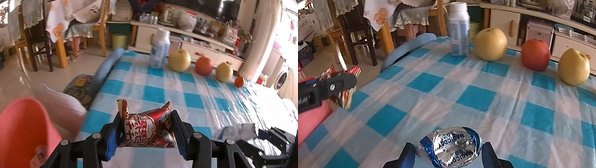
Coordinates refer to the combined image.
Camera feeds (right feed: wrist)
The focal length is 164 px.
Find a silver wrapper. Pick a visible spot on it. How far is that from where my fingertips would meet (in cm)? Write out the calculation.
Where the fingertips would meet: pixel (451, 150), depth ≈ 12.9 cm
Silver wrapper: pixel (450, 151), depth ≈ 10.9 cm
Forward = object depth − fingertip depth = 10.9 − 12.9 = -2.0 cm
Right of the fingertips ≈ -0.1 cm
Down from the fingertips ≈ -0.5 cm
Distance = √(forward² + right² + down²) = √((-2.0)² + (-0.1)² + (-0.5)²) = 2.1 cm
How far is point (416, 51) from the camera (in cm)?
44.7
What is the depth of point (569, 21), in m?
0.865
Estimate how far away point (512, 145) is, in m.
0.203
